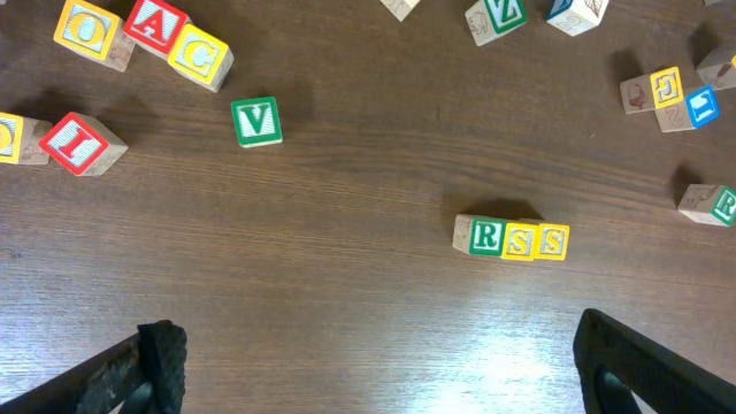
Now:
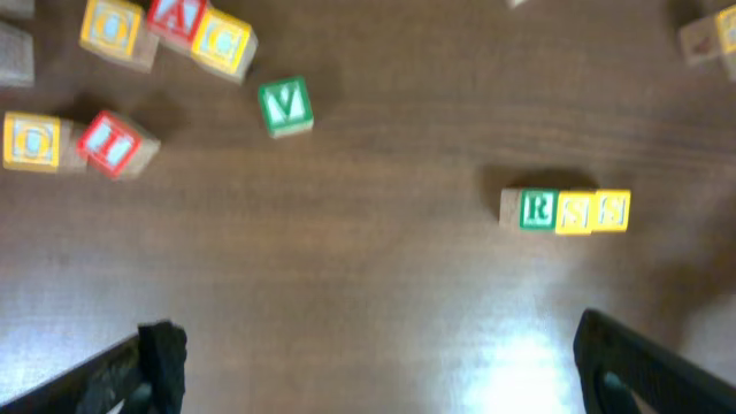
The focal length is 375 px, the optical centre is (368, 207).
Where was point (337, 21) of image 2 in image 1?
[313, 44]
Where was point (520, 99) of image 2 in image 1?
[478, 132]
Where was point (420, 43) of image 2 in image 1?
[390, 72]
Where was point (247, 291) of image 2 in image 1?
[205, 296]
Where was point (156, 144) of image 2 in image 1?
[124, 147]
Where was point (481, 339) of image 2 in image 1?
[428, 353]
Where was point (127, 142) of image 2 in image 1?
[92, 143]
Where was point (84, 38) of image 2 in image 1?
[57, 37]
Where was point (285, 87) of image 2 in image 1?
[257, 107]
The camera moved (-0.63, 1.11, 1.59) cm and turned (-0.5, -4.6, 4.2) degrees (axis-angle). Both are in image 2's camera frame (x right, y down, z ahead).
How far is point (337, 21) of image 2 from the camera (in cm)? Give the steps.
Same point in image 1: (313, 44)
Lens distortion: small
Without the rotation = (313, 44) rotated by (0.5, 4.6, -4.2) degrees = (331, 45)
Parallax in y = 45 - 21 = 24 px
Pixels from centre = 45 - 207 = -162 px
Depth = (focal length * move down - pixels from centre * move ahead) / parallax = (375 * 1.11 - (-162) * 1.59) / 24 = (416.25 - (-257.58)) / 24 = 673.83 / 24 = 28.1 cm
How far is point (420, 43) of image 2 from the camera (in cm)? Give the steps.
Same point in image 1: (390, 72)
Lens distortion: small
Without the rotation = (390, 72) rotated by (0.5, 4.6, -4.2) degrees = (410, 65)
Parallax in y = 65 - 43 = 22 px
Pixels from centre = 65 - 207 = -142 px
Depth = (focal length * move down - pixels from centre * move ahead) / parallax = (375 * 1.11 - (-142) * 1.59) / 22 = (416.25 - (-225.78)) / 22 = 642.03 / 22 = 29.2 cm
